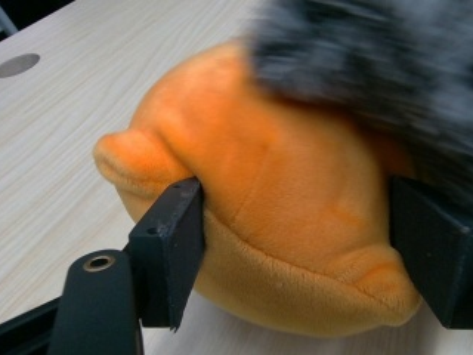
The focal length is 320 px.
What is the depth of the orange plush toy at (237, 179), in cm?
9.1
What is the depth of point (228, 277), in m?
0.093
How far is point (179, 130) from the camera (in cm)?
9.0
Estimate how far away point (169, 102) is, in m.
0.092
